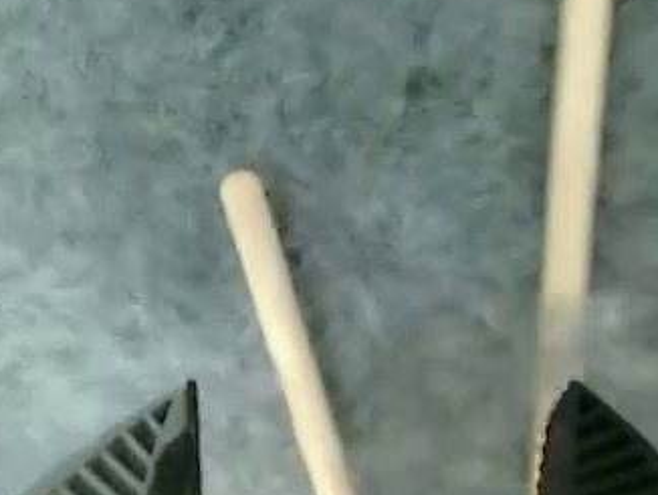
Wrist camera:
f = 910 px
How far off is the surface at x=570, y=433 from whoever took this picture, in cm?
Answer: 11.3 centimetres
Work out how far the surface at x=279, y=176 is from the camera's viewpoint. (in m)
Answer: 0.128 metres
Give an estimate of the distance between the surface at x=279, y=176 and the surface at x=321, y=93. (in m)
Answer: 0.013 metres
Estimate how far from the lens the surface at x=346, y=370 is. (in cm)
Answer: 13.8 centimetres
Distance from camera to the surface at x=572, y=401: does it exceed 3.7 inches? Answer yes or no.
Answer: yes
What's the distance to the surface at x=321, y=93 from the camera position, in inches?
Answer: 4.9 inches
